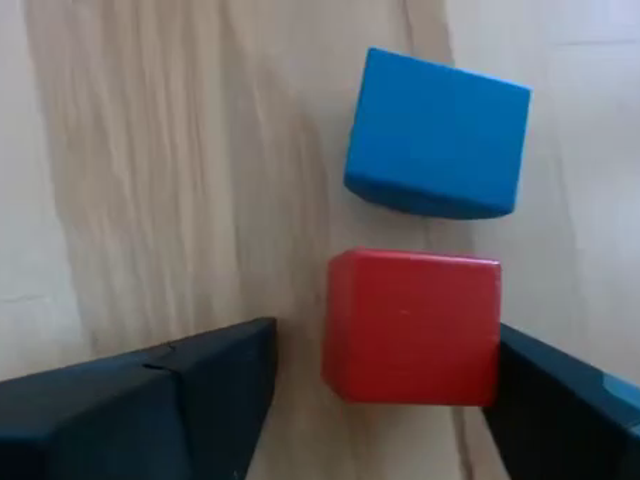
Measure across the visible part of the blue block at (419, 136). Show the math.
True size: about 3.7 cm
Edges: (354, 123), (520, 156)
Apparent size = sqrt((520 - 354)^2 + (156 - 123)^2) = 169 px
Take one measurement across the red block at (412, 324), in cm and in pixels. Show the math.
True size: about 2.8 cm
Edges: (408, 403), (416, 253)
Apparent size = sqrt((416 - 408)^2 + (403 - 253)^2) = 150 px
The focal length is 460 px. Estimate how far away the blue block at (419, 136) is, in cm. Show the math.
Depth = focal length * true size / apparent size = 460 * 3.7 / 169 = 10.1 cm
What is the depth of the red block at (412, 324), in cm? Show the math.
Depth = focal length * true size / apparent size = 460 * 2.8 / 150 = 8.6 cm
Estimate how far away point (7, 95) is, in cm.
10.4
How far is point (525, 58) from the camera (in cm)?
13.0
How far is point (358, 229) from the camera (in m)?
0.117
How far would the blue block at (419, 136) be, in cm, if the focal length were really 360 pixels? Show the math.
Depth = focal length * true size / apparent size = 360 * 3.7 / 169 = 7.9 cm
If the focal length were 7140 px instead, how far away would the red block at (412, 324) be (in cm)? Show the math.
Depth = focal length * true size / apparent size = 7140 * 2.8 / 150 = 133.3 cm
